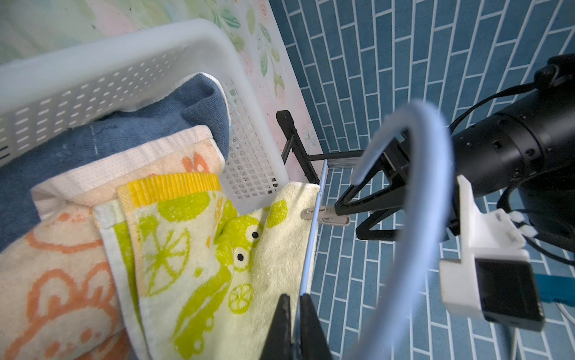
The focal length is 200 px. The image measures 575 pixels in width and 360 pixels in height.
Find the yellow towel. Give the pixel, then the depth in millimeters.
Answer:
(202, 248), 196 millimeters

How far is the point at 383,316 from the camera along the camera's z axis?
60 mm

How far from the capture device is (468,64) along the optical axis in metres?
0.503

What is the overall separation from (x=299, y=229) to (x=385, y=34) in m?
0.522

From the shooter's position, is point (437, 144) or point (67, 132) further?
point (67, 132)

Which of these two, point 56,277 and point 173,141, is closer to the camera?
point 56,277

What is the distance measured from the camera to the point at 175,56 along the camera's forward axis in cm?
17.9

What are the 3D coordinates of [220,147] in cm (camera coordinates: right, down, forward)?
(-8.4, -4.4, 24.4)

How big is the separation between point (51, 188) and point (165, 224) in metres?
0.071

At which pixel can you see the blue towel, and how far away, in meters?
[124, 134], 0.180 meters

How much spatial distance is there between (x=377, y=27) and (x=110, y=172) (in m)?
0.600

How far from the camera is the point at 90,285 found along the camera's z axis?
0.422 ft

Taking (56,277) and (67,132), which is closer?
(56,277)

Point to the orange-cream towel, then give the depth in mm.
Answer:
(55, 264), 121 mm

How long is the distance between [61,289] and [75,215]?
4.5 centimetres

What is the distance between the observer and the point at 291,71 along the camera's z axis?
0.564m

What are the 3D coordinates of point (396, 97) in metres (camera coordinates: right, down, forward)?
(0.323, -0.254, 0.615)

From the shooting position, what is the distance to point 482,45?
46.8cm

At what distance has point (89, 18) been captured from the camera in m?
0.189

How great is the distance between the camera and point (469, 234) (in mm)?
157
